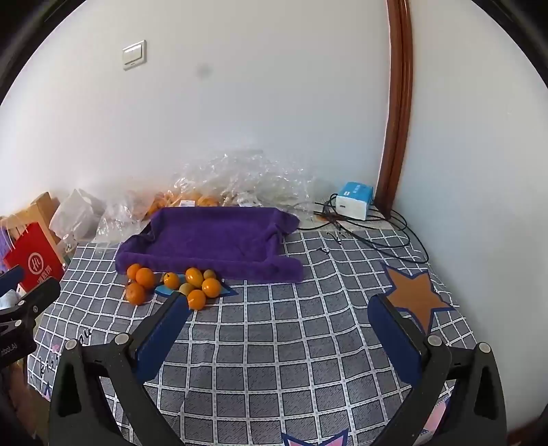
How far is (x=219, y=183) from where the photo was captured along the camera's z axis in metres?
0.603

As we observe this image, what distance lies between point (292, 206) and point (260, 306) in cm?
33.5

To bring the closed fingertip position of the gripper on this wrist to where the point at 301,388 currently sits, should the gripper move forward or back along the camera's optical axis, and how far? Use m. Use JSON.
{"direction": "forward", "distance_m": 0.089}

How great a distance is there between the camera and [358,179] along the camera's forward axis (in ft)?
2.197

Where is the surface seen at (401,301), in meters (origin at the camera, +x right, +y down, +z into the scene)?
(0.224, 0.122, 0.321)

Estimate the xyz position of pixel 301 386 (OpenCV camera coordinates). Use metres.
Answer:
(0.031, 0.197, 0.221)

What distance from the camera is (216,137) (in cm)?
56.6

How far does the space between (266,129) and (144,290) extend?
521 millimetres

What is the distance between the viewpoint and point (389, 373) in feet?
0.698

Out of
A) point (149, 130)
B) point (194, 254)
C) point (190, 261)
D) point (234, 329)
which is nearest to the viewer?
point (234, 329)

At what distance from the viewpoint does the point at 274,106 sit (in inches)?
20.80

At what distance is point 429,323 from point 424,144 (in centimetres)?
46.1

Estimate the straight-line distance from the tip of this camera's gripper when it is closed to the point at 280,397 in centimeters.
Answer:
18.8

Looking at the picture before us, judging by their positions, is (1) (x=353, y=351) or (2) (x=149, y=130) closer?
(1) (x=353, y=351)

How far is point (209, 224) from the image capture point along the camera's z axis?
20.59 inches

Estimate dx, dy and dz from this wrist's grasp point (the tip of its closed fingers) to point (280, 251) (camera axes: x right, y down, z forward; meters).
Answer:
(0.005, 0.001, 0.319)

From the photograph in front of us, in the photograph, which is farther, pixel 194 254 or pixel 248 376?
pixel 194 254

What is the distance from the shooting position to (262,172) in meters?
0.580

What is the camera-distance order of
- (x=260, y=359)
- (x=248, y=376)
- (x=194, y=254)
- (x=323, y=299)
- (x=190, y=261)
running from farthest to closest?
1. (x=194, y=254)
2. (x=190, y=261)
3. (x=323, y=299)
4. (x=260, y=359)
5. (x=248, y=376)

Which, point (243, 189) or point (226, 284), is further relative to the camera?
point (243, 189)

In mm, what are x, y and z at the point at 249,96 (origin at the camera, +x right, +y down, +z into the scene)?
(-78, -388, 505)

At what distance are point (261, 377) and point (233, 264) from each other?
19.9 cm

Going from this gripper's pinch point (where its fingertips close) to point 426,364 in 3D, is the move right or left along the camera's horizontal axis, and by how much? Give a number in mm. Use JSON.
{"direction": "right", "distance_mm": 50}

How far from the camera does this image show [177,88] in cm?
45.9

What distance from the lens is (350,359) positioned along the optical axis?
0.794ft

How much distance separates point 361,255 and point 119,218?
643 millimetres

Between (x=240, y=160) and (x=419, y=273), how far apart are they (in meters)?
0.556
